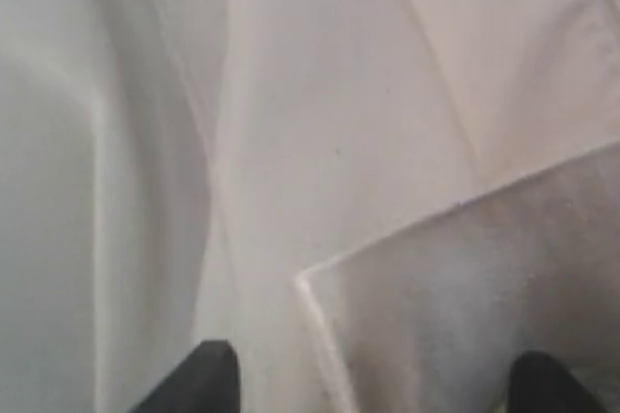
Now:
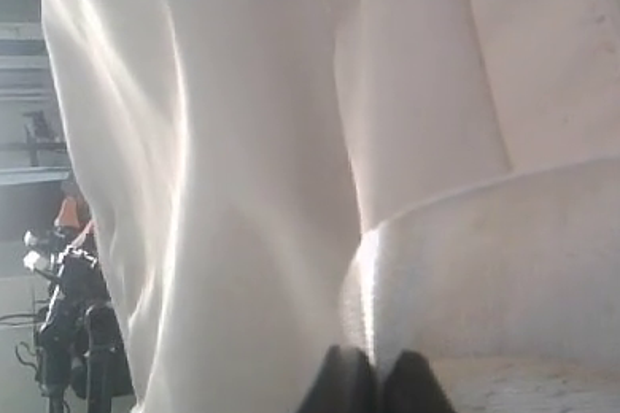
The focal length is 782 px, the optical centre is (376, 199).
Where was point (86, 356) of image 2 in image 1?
out of view
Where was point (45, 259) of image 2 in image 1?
out of view
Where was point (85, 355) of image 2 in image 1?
out of view
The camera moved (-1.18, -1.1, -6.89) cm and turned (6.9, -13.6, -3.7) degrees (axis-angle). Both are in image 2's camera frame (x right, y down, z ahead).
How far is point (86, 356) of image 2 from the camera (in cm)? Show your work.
In image 1: out of view, so can't triangulate
Estimated depth: about 160.0 cm
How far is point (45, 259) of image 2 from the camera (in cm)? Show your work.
In image 1: out of view, so can't triangulate
Estimated depth: about 162.2 cm
